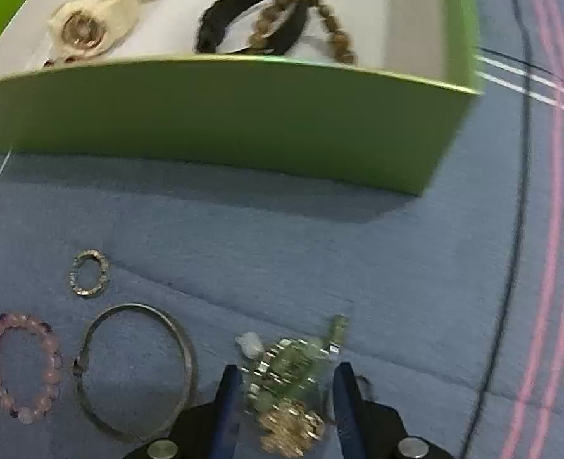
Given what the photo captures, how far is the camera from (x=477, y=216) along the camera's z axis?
16.1 centimetres

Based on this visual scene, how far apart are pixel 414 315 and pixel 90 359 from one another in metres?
0.14

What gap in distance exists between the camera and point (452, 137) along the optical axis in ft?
0.40

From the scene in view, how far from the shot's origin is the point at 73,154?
19.5 centimetres

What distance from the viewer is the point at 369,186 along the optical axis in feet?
0.56

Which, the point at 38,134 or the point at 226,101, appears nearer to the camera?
the point at 226,101

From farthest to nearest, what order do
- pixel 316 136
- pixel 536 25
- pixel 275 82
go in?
pixel 536 25, pixel 316 136, pixel 275 82

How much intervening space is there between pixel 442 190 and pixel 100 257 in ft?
0.53

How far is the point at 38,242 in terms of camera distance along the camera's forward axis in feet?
0.59

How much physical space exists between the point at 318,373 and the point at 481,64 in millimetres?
188

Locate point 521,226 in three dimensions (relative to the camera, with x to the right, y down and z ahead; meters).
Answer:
(0.111, -0.004, 0.158)

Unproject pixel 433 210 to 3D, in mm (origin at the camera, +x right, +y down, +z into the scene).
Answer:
(67, -10, 164)

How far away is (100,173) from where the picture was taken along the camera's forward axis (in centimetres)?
18.8

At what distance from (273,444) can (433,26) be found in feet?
0.67

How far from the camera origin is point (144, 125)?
0.505 feet

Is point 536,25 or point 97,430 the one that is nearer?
point 97,430

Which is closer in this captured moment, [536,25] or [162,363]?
[162,363]

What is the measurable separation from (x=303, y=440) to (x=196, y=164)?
0.429 feet

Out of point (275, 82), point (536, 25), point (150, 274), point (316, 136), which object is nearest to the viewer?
point (275, 82)

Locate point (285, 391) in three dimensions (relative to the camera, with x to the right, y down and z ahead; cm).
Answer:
(0.1, 6.1, 13.9)

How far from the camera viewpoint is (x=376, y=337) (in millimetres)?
149

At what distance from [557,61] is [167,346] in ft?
0.92

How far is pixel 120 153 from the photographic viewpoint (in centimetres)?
18.4
